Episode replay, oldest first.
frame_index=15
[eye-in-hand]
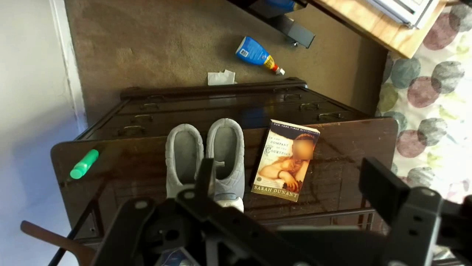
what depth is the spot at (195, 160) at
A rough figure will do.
~67 cm.
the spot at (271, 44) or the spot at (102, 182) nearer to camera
The spot at (102, 182).
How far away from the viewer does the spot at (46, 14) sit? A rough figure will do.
~110 cm.
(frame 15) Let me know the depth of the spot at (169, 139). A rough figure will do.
~63 cm.
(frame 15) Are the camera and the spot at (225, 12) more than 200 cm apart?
No.
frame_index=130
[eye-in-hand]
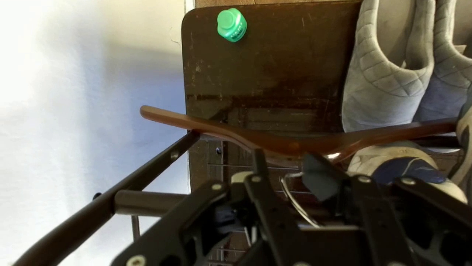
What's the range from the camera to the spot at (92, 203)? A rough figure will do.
~15 cm.
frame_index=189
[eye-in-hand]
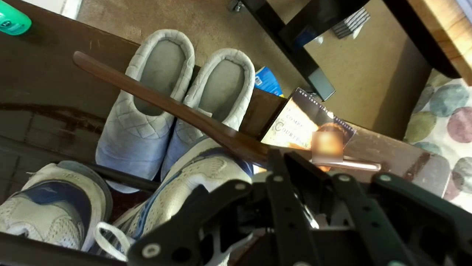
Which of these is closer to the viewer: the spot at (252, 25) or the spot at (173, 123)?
The spot at (173, 123).
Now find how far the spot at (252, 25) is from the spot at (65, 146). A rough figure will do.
~101 cm.
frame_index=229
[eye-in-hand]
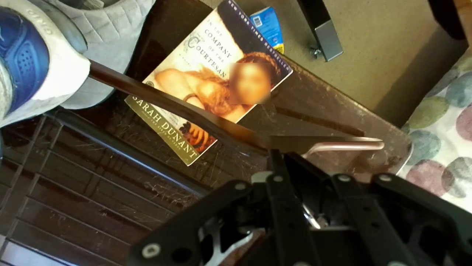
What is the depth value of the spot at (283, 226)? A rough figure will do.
~9 cm.
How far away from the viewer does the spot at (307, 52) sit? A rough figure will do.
~115 cm.
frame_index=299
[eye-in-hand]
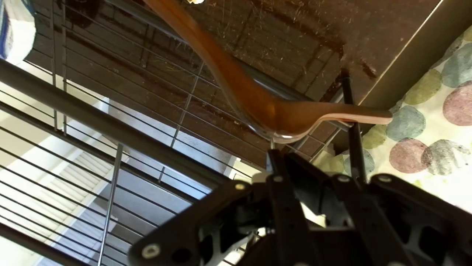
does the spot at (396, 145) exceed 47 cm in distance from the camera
Yes.
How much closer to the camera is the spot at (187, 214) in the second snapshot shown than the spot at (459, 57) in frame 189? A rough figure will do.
43 cm.
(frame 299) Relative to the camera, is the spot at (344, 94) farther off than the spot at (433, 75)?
No.
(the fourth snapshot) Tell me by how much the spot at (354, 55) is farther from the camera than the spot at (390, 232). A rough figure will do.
~109 cm.
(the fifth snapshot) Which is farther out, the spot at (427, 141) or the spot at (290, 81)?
The spot at (427, 141).
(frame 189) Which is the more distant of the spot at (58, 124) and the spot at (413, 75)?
The spot at (413, 75).
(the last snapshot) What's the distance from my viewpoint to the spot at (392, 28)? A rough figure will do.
~39 cm.
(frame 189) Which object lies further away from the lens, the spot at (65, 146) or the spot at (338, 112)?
The spot at (338, 112).
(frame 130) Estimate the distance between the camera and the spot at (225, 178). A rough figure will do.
~49 cm.
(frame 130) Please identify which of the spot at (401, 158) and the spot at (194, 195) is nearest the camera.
The spot at (194, 195).
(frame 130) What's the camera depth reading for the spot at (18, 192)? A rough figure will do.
~44 cm.
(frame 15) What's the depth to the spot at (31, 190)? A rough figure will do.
~94 cm.
